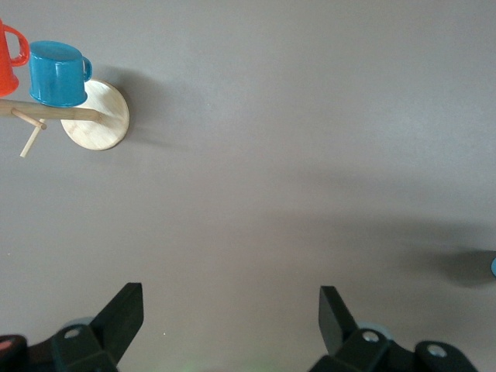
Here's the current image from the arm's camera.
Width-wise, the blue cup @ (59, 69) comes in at 8 centimeters.
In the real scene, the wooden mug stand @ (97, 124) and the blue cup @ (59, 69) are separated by 16 centimeters, point to point.
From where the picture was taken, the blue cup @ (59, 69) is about 41 centimeters away.
